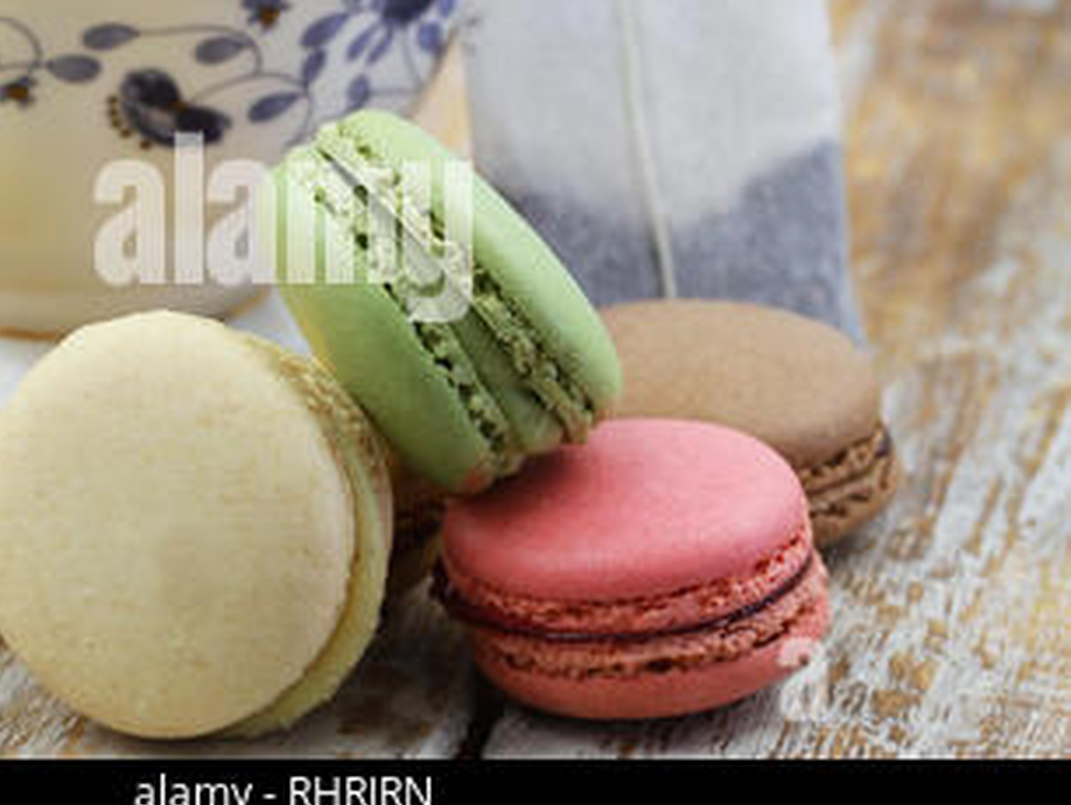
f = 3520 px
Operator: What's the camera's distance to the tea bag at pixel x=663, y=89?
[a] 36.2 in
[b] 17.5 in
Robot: b
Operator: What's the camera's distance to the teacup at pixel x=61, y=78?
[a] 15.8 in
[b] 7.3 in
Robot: a
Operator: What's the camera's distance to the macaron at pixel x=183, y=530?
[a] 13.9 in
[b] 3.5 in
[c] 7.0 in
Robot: a
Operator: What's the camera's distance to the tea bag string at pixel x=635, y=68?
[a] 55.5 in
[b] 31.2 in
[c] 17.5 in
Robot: c
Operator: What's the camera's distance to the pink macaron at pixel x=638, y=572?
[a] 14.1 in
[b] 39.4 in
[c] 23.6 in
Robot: a
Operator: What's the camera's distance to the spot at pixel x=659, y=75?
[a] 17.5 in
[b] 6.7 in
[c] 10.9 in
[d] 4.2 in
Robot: a
